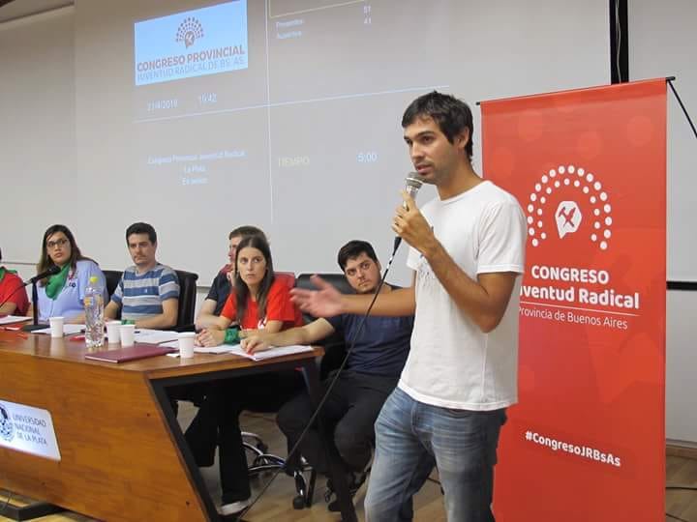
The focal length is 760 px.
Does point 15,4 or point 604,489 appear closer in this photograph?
point 604,489

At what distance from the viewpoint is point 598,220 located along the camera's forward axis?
2395mm

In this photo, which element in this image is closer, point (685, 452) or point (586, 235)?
point (586, 235)

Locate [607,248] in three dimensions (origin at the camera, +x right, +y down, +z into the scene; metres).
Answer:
(0.81, -0.04, 2.37)

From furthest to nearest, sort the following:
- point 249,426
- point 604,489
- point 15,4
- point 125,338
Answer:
point 15,4, point 249,426, point 125,338, point 604,489

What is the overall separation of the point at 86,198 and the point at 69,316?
1826 millimetres

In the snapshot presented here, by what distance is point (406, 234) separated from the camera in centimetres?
159

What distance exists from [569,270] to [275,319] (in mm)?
1218

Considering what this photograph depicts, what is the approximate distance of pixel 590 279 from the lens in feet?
7.91

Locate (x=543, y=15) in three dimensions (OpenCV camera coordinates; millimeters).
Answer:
(924, -1162, 3596)

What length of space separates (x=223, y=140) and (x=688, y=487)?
3281 mm

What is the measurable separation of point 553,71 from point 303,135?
1527mm

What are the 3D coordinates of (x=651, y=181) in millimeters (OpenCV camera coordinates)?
(906, -239, 2268)

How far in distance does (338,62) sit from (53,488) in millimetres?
2660

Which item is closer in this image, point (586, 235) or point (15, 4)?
point (586, 235)

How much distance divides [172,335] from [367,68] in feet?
6.34

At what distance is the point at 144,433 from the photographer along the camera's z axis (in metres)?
2.54

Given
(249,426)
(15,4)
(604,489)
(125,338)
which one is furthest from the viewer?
(15,4)

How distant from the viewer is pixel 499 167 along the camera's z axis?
2662 millimetres

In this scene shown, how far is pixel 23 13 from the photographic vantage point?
20.7ft

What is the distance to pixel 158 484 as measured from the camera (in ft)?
8.47

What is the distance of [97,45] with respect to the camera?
18.1 feet

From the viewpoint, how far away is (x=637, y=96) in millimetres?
2287
